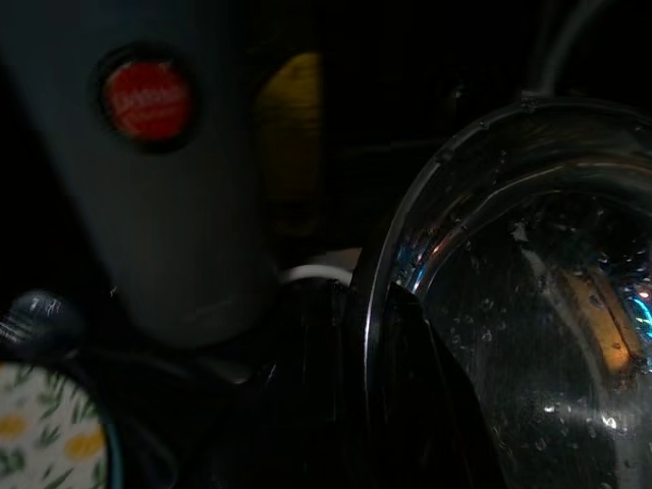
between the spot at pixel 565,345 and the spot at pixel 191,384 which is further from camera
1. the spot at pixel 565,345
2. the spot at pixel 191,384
2
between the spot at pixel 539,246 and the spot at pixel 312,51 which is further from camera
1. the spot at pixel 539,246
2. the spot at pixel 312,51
2
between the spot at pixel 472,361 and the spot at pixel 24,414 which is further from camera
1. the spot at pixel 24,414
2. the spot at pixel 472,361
1
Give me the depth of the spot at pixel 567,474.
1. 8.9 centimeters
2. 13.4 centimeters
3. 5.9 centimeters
2
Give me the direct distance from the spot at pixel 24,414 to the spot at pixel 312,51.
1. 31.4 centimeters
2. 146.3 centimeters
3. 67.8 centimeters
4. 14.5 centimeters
1
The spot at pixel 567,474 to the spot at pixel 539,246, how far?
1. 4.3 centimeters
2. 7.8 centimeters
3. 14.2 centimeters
2
